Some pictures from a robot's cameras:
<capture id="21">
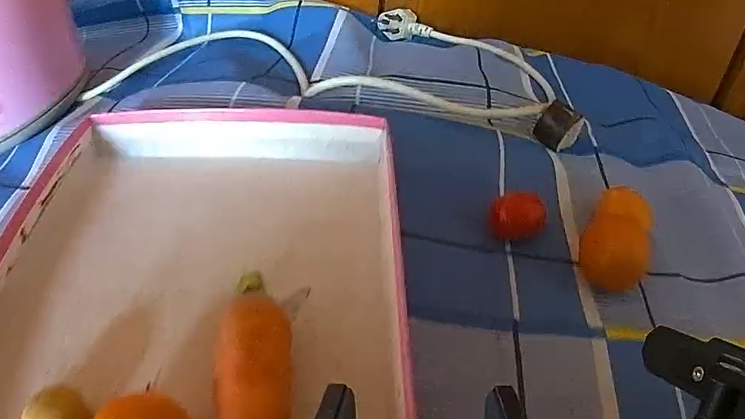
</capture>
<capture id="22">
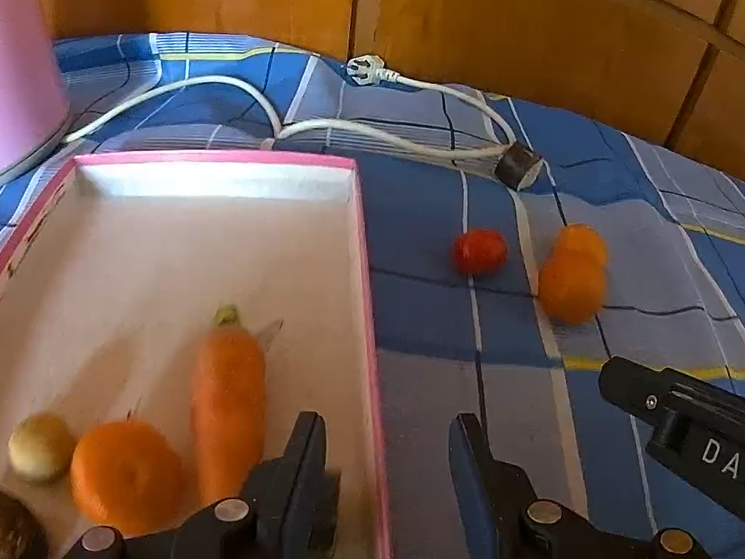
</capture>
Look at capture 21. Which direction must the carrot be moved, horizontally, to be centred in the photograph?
right

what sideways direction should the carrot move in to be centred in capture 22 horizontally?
right

